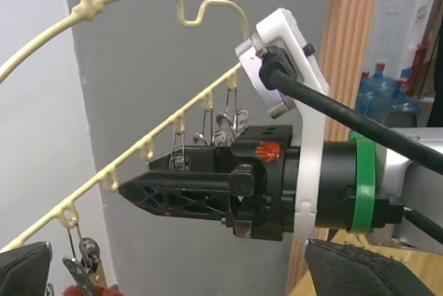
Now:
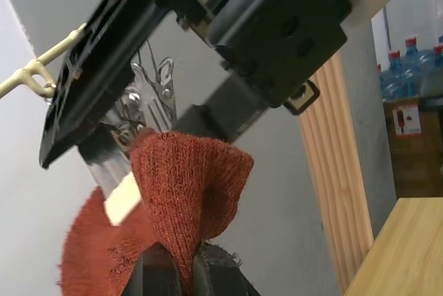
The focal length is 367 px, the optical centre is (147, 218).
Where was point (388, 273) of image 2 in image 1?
hidden
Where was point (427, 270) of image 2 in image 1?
hidden
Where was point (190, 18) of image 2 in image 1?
moved
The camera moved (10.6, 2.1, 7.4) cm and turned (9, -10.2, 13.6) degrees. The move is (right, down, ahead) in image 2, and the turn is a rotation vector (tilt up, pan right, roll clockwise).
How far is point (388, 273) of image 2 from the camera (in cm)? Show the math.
Same point in image 1: hidden, so can't triangulate
Depth by eye: about 33.2 cm
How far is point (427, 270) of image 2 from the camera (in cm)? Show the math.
Same point in image 1: hidden, so can't triangulate
Depth by eye: about 31.8 cm
